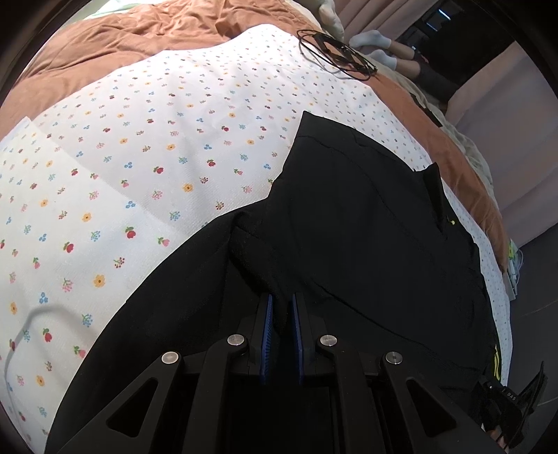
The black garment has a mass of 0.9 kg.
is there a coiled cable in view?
Yes, there's a dark coiled cable near the top.
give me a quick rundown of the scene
A black garment is spread out on a white sheet with a small flower print, seen through a wide-angle lens. Brown-orange fabric runs along the far edge of the sheet, with a coiled dark cable lying near it. Dark gripper parts with screws show at the bottom of the frame.
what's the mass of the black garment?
The black garment's mass is 0.9 kg.
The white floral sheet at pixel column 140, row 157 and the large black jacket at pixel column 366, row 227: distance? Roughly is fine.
19 cm
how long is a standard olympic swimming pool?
50 metres
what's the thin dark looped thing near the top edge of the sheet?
It looks like a coiled cable or cord.
